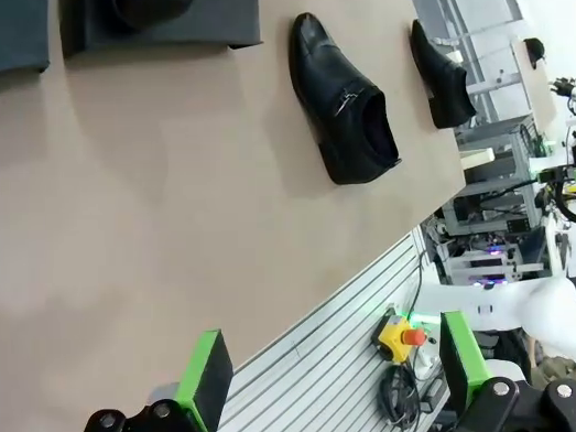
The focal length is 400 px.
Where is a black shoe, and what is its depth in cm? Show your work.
Pixel: (343, 101)
Endpoints: (306, 109), (371, 83)
Size in the image = √((371 - 306)² + (109 - 83)²) = 70 px
Actual size ≈ 10.1 cm
Distance = focal length × actual size / size in the image = 400 × 10.1 / 70 = 57.7 cm
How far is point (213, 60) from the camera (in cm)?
45.0
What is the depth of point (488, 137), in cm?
243.8
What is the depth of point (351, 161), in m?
0.55
